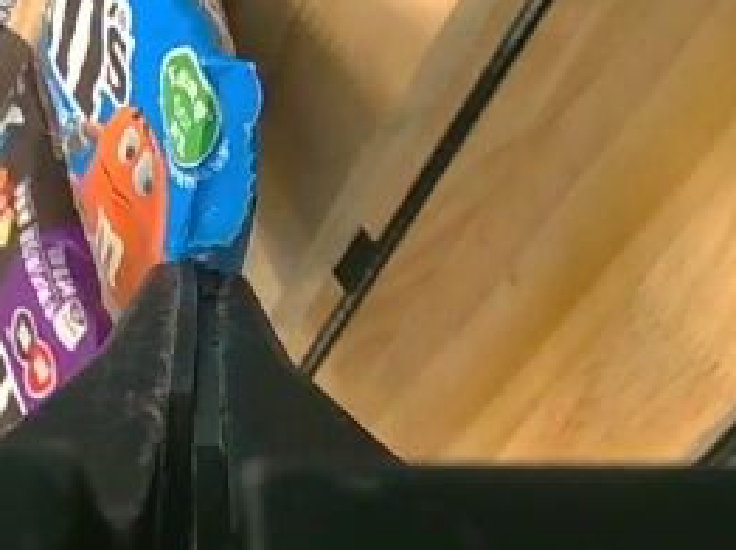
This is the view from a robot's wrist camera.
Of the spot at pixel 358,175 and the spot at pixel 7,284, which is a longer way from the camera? The spot at pixel 7,284.
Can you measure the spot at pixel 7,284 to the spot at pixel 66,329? 26 mm.
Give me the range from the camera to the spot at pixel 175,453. 85 mm.
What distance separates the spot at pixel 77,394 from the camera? 97 mm.
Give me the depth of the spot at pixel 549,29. 341 mm.
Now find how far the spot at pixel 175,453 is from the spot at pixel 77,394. 16 mm.
